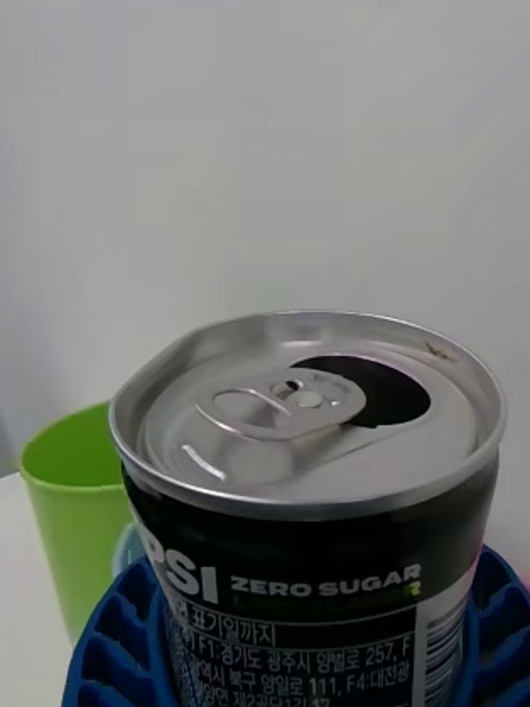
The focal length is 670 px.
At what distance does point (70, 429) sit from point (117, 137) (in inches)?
10.48

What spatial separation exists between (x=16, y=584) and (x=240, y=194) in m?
0.494

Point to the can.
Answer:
(319, 552)

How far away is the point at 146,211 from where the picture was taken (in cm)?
59.4

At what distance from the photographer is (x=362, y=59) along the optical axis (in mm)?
339

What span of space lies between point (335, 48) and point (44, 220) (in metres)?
0.563

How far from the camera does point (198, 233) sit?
52.7 cm

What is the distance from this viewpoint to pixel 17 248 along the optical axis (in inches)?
37.04

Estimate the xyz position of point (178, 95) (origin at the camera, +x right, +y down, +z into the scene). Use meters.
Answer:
(-0.065, -0.194, 0.498)

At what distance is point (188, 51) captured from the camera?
472 mm

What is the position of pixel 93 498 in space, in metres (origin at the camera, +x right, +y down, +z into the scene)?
(-0.102, 0.087, 0.406)

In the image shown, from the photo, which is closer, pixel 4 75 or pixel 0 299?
pixel 4 75

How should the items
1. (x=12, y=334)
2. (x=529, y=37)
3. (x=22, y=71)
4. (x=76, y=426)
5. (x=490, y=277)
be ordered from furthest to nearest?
(x=12, y=334) > (x=22, y=71) > (x=76, y=426) > (x=490, y=277) > (x=529, y=37)

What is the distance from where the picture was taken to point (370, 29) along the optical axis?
0.330 meters

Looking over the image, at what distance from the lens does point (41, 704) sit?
547mm

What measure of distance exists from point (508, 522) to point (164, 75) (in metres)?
0.400

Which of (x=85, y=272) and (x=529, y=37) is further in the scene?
(x=85, y=272)

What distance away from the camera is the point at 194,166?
505mm
